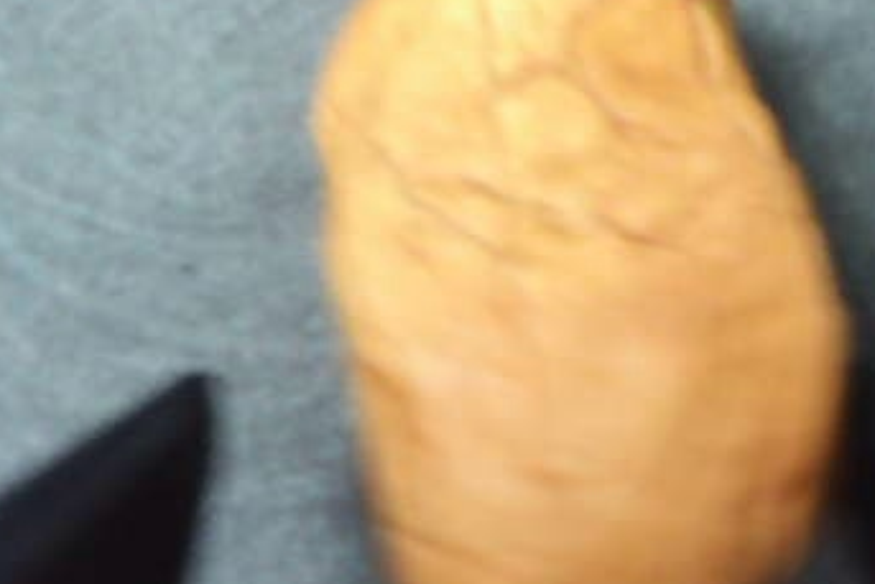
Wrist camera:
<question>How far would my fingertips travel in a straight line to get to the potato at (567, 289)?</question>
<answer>2.3 cm</answer>
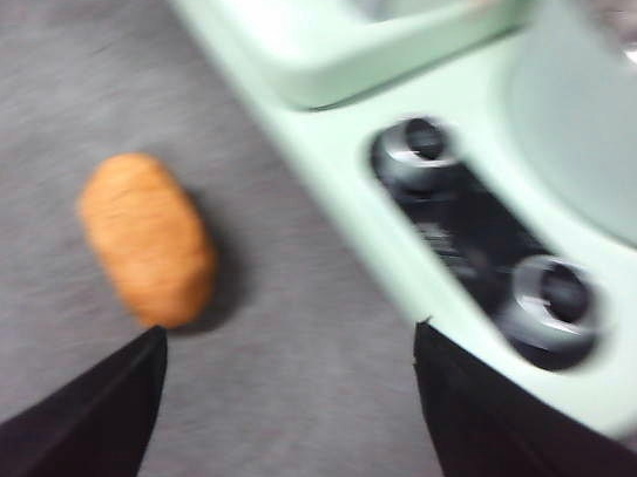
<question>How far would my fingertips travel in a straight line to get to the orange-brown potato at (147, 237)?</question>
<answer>14.4 cm</answer>
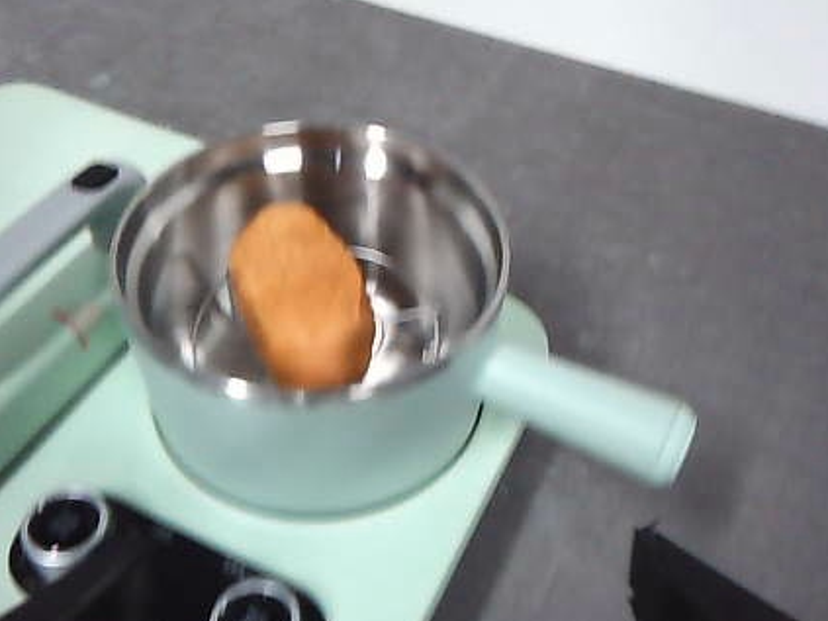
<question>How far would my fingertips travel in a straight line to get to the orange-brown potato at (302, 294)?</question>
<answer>22.4 cm</answer>
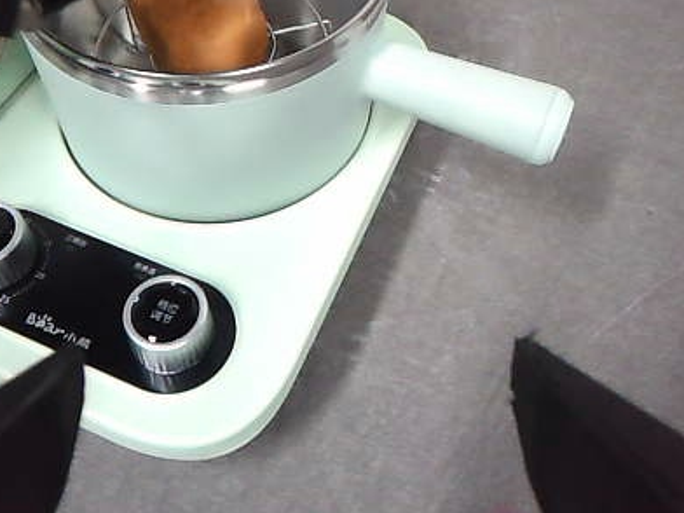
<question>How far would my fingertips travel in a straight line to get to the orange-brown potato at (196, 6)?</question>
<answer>22.0 cm</answer>
